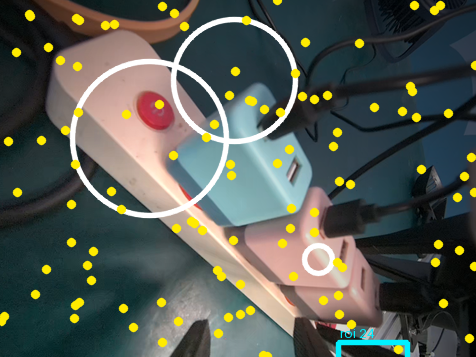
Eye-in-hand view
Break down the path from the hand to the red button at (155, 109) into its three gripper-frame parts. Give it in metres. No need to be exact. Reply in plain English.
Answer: Head 0.04 m to the left, 0.08 m up and 0.04 m forward.
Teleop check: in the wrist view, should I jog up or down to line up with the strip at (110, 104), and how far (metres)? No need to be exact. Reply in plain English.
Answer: 0.08 m up relative to the gripper axis.
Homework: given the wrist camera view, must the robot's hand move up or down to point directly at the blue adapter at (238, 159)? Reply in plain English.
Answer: Should be up.
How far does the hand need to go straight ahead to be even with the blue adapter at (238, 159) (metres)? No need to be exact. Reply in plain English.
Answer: Looks like 0.01 m.
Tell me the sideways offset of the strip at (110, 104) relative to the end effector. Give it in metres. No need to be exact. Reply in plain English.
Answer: For the strip at (110, 104): 0.05 m to the left.
